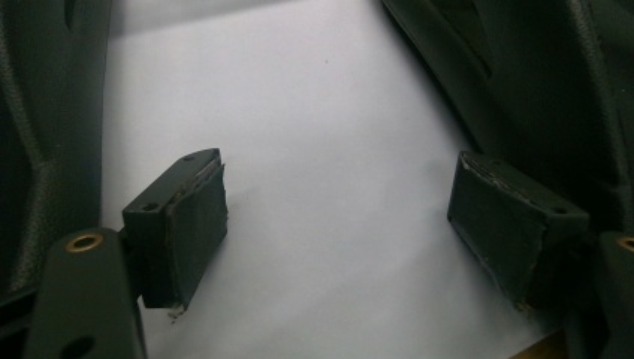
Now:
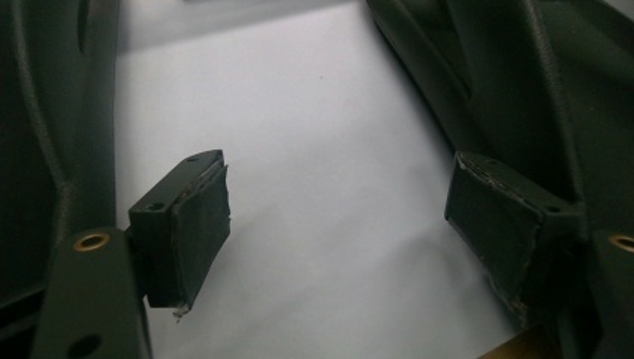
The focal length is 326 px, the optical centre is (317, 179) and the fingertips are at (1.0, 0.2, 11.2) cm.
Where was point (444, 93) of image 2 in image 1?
[460, 74]
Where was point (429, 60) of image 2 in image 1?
[444, 39]
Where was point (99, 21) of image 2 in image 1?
[91, 1]
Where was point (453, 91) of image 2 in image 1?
[471, 72]
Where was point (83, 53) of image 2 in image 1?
[69, 30]
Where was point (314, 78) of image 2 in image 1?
[319, 62]
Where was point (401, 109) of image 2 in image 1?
[412, 94]
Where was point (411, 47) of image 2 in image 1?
[424, 26]
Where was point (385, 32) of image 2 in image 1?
[394, 13]
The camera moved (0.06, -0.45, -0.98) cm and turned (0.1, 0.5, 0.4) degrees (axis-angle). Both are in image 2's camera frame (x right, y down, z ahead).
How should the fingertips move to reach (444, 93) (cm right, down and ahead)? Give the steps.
Same point in image 1: (460, 74)
Lens distortion: small
Corrected for the turn = (460, 74) rotated by (-0.1, -0.5, -0.4) degrees = (456, 74)
Shift in y = 74 - 93 = -19 px
Pixels from centre = 74 - 179 = -105 px
Depth = (focal length * move down - pixels from centre * move ahead) / shift = (326 * (-0.45) - (-105) * (-0.98)) / (-19) = (-146.7 - 102.9) / (-19) = -249.6 / (-19) = 13.1 cm
Right of the camera = (x - centre x) * depth / focal length = (444 - 317) * 13.1 / 326 = 5.1 cm
Down from the camera = (y - centre y) * depth / focal length = (93 - 179) * 13.1 / 326 = -3.5 cm
From the fingertips = (right, down, depth) - fingertips = (5.1, -3.5, 13.1) - (1.0, 0.2, 11.2) = (4.1, -3.7, 1.9) cm
Between the fingers? no
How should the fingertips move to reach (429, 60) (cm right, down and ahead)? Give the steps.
Same point in image 1: (444, 39)
Lens distortion: small
Corrected for the turn = (444, 39) rotated by (-0.1, -0.5, -0.4) degrees = (440, 39)
Shift in y = 39 - 60 = -21 px
Pixels from centre = 39 - 179 = -140 px
Depth = (focal length * move down - pixels from centre * move ahead) / shift = (326 * (-0.45) - (-140) * (-0.98)) / (-21) = (-146.7 - 137.2) / (-21) = -283.9 / (-21) = 13.5 cm
Right of the camera = (x - centre x) * depth / focal length = (429 - 317) * 13.5 / 326 = 4.6 cm
Down from the camera = (y - centre y) * depth / focal length = (60 - 179) * 13.5 / 326 = -4.9 cm
From the fingertips = (right, down, depth) - fingertips = (4.6, -4.9, 13.5) - (1.0, 0.2, 11.2) = (3.6, -5.1, 2.3) cm
Between the fingers? no
